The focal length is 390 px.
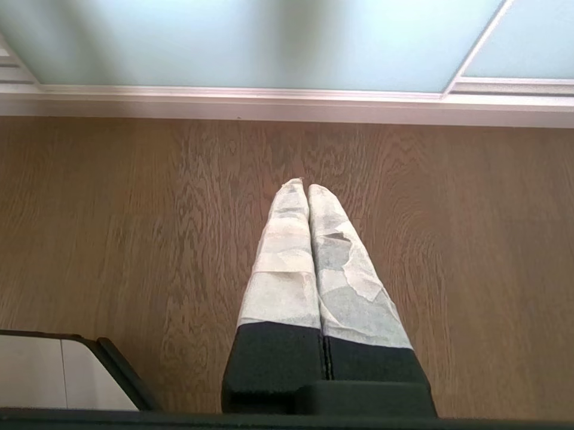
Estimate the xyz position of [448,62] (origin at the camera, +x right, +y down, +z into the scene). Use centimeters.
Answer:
(28.9, -27.4, 70.0)

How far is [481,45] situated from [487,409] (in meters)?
0.63

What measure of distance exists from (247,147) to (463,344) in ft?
1.86

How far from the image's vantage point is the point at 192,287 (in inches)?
28.04

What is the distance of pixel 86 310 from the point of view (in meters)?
0.69

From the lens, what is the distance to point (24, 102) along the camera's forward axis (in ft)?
2.54

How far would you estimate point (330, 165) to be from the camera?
81.4cm

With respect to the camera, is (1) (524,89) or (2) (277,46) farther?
(1) (524,89)

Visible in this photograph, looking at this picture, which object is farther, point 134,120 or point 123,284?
point 134,120

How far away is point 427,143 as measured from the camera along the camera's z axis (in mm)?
844

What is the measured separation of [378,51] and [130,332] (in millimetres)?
663

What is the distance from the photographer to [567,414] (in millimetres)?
703

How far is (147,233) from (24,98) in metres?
0.39

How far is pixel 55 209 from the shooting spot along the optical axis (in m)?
0.74

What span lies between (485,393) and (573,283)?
0.29 meters

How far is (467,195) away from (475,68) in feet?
0.81

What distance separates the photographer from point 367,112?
82.1 centimetres

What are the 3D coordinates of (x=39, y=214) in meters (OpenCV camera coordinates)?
(-0.492, -0.002, 0.739)

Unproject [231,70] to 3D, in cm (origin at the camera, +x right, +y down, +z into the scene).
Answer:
(-10.3, -27.1, 71.4)

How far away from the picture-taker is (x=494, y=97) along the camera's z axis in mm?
790

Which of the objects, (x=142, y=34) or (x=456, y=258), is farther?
(x=456, y=258)
